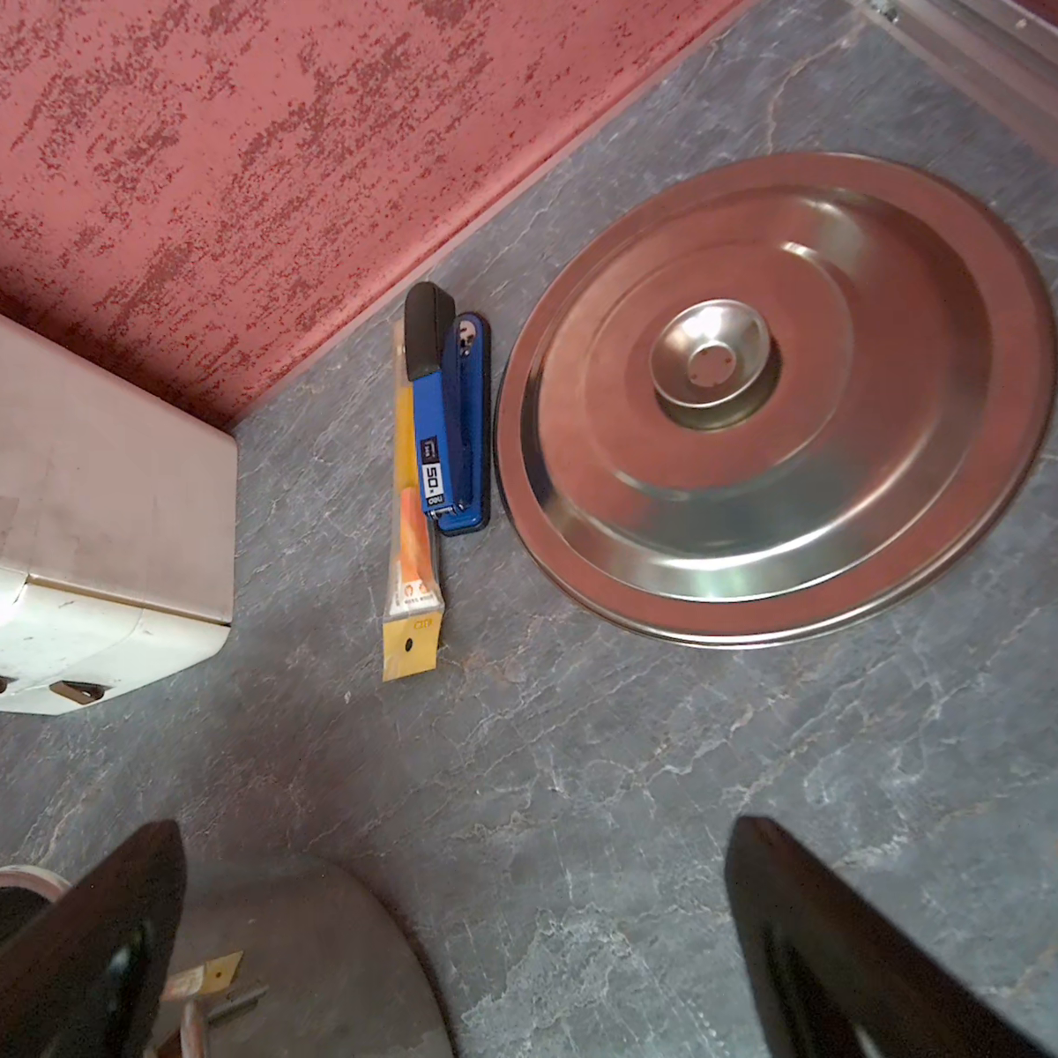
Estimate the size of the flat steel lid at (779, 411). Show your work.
Actual span ≈ 25.4 cm
Endpoints: (729, 165), (824, 631)
Span in the image = √((824 − 729)² + (631 − 165)²) = 476 px
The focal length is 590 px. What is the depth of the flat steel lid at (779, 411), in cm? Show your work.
Distance = focal length × actual span ÷ span in the image = 590 × 25.4 ÷ 476 = 31.5 cm
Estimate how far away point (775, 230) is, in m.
0.315
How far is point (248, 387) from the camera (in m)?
0.574
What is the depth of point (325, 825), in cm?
37.6
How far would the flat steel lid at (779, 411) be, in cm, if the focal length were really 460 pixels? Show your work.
Distance = focal length × actual span ÷ span in the image = 460 × 25.4 ÷ 476 = 24.5 cm
